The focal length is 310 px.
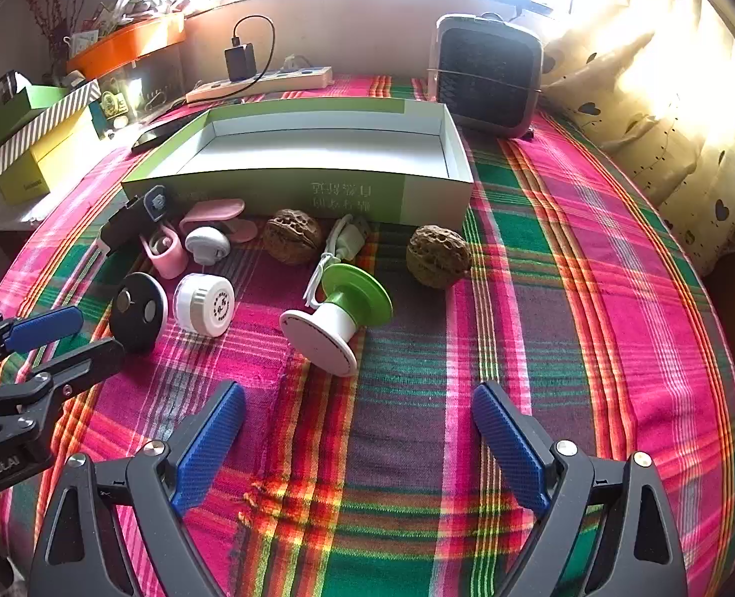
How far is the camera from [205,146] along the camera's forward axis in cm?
26.2

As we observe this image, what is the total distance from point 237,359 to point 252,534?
76 millimetres

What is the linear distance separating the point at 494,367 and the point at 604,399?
0.066m

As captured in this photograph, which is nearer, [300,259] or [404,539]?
[404,539]

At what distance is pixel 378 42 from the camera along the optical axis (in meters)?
0.430

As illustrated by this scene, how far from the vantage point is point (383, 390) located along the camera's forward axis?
12.1 cm

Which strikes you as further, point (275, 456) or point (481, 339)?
point (481, 339)

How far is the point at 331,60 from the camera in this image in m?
0.470

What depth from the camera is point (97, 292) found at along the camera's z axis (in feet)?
0.487

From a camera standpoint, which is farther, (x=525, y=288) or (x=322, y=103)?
(x=322, y=103)

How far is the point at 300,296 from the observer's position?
5.85 inches

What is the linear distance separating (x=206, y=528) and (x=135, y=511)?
0.059 meters

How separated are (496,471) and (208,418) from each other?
0.106m

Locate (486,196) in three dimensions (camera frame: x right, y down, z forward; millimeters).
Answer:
(88, -75, 207)

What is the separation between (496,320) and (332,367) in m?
0.083

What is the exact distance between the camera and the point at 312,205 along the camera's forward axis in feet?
0.568

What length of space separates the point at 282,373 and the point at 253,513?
0.197 feet

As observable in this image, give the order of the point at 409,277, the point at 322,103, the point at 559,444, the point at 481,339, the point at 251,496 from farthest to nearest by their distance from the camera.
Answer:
1. the point at 322,103
2. the point at 409,277
3. the point at 481,339
4. the point at 251,496
5. the point at 559,444

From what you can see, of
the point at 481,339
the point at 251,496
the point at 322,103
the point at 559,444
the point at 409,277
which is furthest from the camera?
the point at 322,103

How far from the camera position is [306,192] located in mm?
166

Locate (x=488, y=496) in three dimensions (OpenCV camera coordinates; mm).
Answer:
(47, 75, 93)

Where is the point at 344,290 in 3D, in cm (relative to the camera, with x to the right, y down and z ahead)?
(-0.9, -0.3, 11.9)

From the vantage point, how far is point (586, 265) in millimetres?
168
